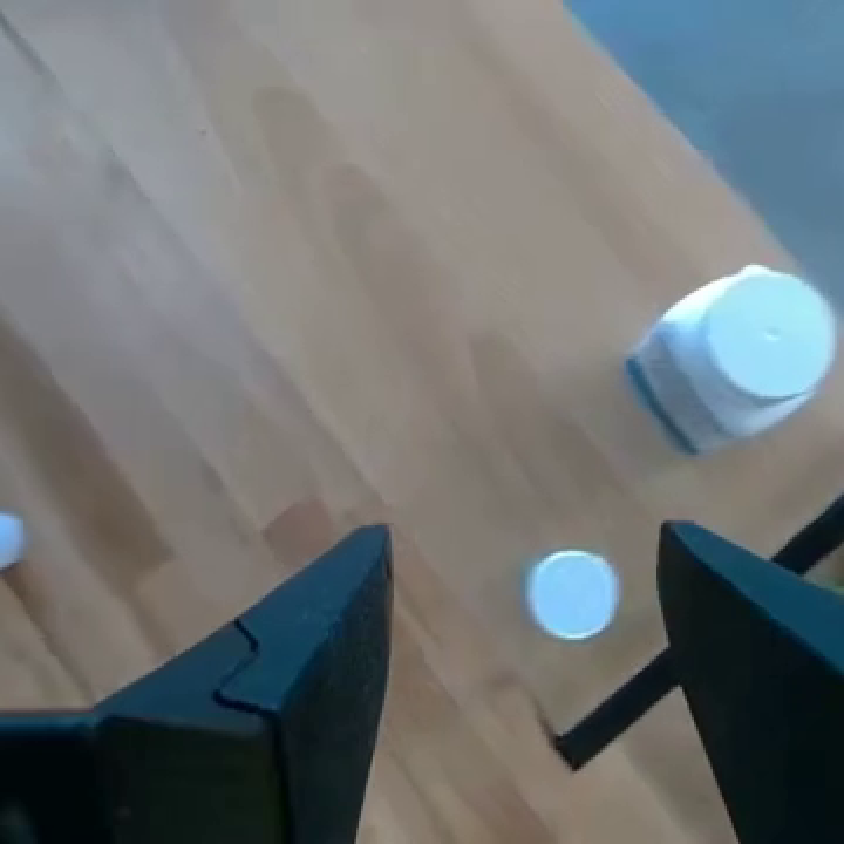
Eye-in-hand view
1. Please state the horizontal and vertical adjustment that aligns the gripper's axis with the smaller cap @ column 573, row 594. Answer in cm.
right by 2.2 centimeters, down by 7.4 centimeters
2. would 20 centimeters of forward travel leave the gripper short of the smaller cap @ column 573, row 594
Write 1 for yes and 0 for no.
0
